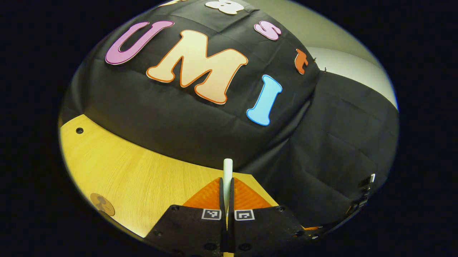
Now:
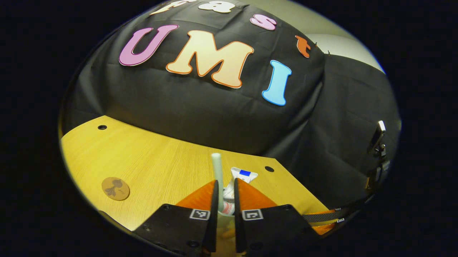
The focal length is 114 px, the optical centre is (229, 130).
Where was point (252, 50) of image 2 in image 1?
[246, 61]
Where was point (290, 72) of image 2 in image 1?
[280, 89]
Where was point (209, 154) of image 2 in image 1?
[185, 171]
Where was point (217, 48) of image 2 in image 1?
[208, 54]
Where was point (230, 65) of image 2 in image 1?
[218, 76]
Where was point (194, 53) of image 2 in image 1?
[181, 57]
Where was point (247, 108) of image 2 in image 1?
[228, 126]
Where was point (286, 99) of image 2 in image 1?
[270, 119]
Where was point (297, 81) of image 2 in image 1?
[286, 99]
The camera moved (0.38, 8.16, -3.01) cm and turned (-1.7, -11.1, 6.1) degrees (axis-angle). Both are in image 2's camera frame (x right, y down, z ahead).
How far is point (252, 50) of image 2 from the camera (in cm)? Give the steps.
Match in image 1: (246, 61)
Lens distortion: too large to triangulate
Depth by eye ≈ 43.0 cm
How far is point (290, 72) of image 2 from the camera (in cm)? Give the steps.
Match in image 1: (280, 89)
Lens distortion: too large to triangulate
Depth by eye ≈ 53.7 cm
